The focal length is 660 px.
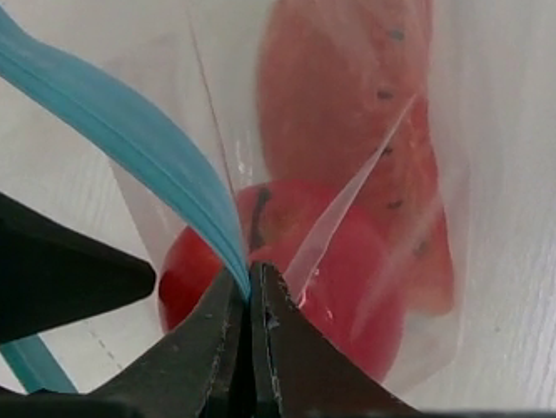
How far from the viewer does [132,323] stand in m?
0.316

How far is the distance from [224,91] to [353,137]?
0.063 metres

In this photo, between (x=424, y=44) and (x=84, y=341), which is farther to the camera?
(x=84, y=341)

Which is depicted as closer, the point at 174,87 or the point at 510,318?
the point at 510,318

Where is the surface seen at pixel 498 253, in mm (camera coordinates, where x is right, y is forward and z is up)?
(90, 271, -18)

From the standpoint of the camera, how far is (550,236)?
0.266m

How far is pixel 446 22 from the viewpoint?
0.277 m

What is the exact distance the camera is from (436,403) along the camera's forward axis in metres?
0.278

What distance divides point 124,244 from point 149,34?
10.0 centimetres

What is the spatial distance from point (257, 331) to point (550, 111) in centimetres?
20.8

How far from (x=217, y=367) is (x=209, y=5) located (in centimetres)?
23.1

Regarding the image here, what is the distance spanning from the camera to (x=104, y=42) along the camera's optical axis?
12.14 inches

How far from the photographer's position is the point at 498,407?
0.889 feet

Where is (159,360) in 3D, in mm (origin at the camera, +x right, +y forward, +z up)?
(-16, 89, -20)

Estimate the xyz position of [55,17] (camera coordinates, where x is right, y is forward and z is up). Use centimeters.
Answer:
(-10.9, 31.4, 9.4)

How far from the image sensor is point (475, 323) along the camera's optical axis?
0.897 ft

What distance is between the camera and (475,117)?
27.4 centimetres

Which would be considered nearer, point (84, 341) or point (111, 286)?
point (111, 286)

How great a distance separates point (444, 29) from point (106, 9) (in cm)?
15.7

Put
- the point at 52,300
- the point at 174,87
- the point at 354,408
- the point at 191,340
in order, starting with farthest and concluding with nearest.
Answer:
the point at 174,87
the point at 52,300
the point at 191,340
the point at 354,408

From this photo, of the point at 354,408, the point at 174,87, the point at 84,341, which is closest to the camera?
the point at 354,408

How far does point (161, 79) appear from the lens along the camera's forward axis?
0.298m
